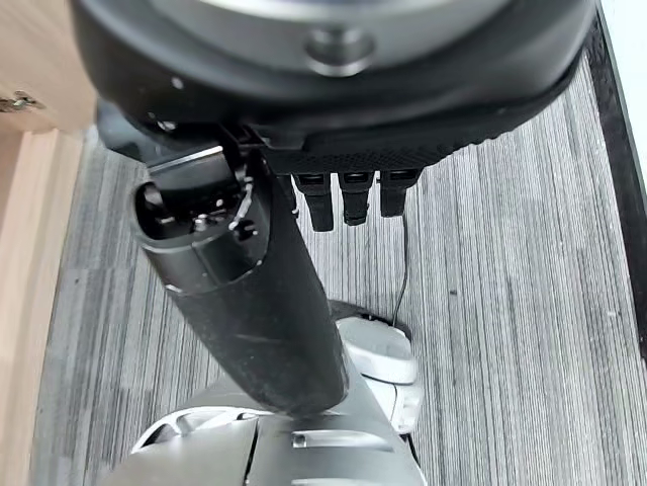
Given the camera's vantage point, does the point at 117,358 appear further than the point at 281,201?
Yes

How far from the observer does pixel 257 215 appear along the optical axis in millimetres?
68

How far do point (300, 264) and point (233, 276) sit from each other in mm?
20

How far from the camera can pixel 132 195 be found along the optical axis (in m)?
0.067

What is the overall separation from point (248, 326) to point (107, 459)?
0.711 m

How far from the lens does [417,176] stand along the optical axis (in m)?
0.100

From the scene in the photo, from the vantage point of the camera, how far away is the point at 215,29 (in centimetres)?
4.3

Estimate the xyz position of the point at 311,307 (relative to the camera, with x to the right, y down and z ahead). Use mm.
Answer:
(-3, 16, 90)

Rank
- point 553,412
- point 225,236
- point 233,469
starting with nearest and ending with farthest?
point 225,236 → point 233,469 → point 553,412

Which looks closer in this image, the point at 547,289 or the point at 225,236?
the point at 225,236

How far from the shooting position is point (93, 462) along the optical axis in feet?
1.854

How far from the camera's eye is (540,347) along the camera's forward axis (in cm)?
50.2

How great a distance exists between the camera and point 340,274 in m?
0.571

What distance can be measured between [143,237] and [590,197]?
0.685 m

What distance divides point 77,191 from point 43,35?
0.339 meters

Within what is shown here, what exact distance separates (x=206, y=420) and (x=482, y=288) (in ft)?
1.634

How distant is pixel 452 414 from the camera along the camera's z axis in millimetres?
501

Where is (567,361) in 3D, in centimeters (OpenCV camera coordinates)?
(39.4, 17.7, 49.0)

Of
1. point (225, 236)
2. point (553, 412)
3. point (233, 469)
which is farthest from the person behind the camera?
point (553, 412)

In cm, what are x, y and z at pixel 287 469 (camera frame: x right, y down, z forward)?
(-1.5, 9.4, 13.2)

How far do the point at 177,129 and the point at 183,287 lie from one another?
0.033m

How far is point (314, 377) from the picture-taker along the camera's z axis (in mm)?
100

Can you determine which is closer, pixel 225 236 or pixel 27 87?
pixel 225 236
